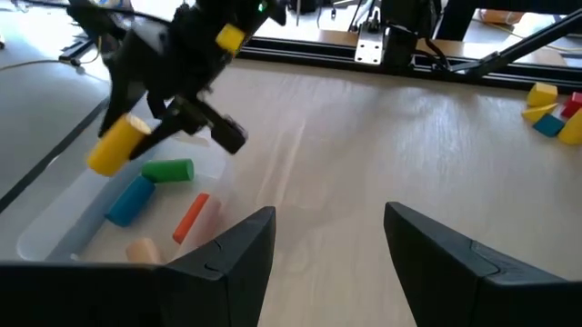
**Camera distance of the point at <406, 108>? Roughly is fine.**
0.5 metres

**Next: the point at <53, 16> or the point at <98, 120>, which is closer to the camera?**
the point at <98, 120>

**Depth estimate for the point at <474, 178>, please. Roughly is fine.**
0.4 metres

**Can you tell how far the point at <255, 196> is from the camera? Roughly is fine.**
0.4 metres

**Could you estimate how far the point at <70, 87> is from the camera? Roughly is fine.**
2.1 metres

